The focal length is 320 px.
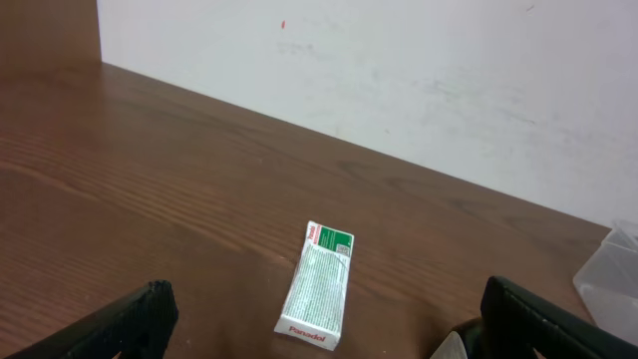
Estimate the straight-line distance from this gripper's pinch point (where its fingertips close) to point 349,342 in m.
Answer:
0.208

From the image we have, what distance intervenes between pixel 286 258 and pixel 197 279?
89 mm

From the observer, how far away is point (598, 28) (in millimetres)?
462

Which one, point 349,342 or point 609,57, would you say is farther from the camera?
point 609,57

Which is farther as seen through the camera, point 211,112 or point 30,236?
point 211,112

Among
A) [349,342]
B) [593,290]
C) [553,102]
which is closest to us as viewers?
[349,342]

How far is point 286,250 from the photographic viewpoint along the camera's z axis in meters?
0.344

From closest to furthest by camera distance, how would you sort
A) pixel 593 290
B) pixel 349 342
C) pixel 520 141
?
pixel 349 342 → pixel 593 290 → pixel 520 141

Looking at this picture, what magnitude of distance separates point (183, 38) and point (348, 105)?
0.328 meters

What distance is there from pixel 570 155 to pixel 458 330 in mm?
480

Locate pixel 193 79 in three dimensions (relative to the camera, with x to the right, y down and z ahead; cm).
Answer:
(-24.9, -19.7, 62.7)

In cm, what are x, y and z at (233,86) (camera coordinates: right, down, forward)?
(-16.9, -17.9, 61.6)

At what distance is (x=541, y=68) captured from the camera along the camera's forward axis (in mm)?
496

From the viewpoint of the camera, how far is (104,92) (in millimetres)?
539

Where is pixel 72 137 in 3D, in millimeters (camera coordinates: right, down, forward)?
(-321, -55, 411)

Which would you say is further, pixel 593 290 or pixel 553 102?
pixel 553 102

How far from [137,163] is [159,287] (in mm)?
370

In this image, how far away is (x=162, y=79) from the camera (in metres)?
0.639

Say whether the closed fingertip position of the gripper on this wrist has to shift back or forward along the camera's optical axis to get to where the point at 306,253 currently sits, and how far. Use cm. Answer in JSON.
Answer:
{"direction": "forward", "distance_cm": 20.6}

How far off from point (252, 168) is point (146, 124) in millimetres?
182

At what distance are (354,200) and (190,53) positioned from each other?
42.2 cm

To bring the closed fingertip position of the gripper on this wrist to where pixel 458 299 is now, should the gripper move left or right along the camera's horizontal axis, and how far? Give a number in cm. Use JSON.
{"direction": "right", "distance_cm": 14.8}

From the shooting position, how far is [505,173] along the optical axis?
585 millimetres

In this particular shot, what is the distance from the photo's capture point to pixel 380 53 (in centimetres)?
53.4

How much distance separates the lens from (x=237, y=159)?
0.472m

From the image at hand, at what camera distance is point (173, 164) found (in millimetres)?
422

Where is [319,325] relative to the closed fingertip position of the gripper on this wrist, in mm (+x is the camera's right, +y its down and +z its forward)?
(-1, 79, 154)
